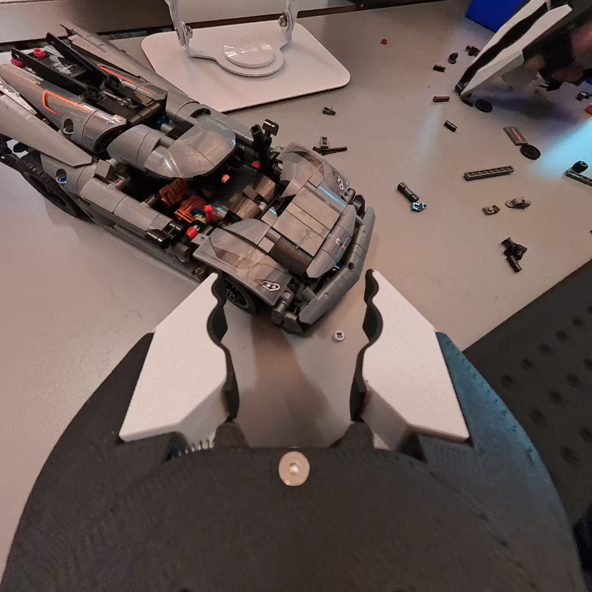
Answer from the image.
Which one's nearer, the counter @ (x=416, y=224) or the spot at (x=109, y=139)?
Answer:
The spot at (x=109, y=139).
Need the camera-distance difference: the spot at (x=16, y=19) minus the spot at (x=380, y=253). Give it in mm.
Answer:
79 mm.
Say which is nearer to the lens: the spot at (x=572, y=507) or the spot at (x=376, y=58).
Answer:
The spot at (x=572, y=507).
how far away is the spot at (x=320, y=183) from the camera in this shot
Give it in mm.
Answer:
175 mm.
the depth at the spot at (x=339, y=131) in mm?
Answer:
282 mm.
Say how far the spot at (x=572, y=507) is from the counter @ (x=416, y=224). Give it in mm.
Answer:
215 mm.
